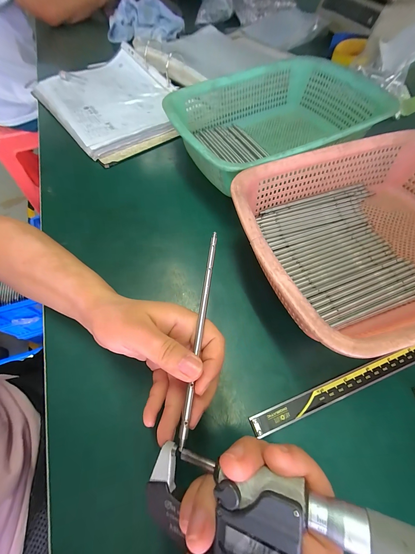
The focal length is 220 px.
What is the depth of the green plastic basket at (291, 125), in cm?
36.1
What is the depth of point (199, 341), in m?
0.17
